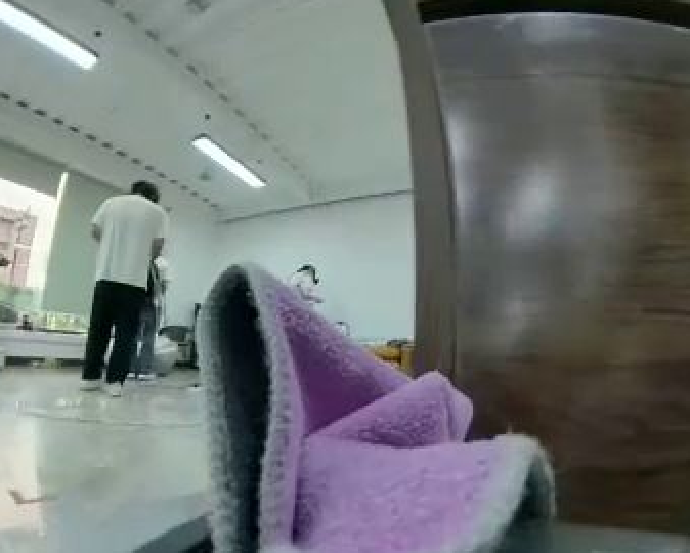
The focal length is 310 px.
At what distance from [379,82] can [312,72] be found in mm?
636

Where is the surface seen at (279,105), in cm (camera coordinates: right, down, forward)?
(-63.5, -183.6, 311.6)

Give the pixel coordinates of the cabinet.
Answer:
(623, 222)

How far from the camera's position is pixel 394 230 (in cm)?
446.5

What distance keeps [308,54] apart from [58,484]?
3.26 meters

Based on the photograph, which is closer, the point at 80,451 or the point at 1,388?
the point at 80,451

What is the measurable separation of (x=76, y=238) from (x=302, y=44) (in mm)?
3505

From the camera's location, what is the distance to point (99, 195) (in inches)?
135.58

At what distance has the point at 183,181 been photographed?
4427 mm

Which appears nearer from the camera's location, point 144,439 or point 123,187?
point 144,439

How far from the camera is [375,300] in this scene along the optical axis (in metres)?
4.30

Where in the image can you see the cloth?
(381,490)

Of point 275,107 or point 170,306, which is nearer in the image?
point 275,107

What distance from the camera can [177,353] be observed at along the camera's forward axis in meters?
3.41

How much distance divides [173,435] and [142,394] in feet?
3.58

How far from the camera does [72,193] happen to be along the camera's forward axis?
10.173 ft

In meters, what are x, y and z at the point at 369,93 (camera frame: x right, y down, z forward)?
(0.285, -1.826, 2.981)

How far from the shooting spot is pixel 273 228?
496.0 centimetres

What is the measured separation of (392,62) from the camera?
8.533ft
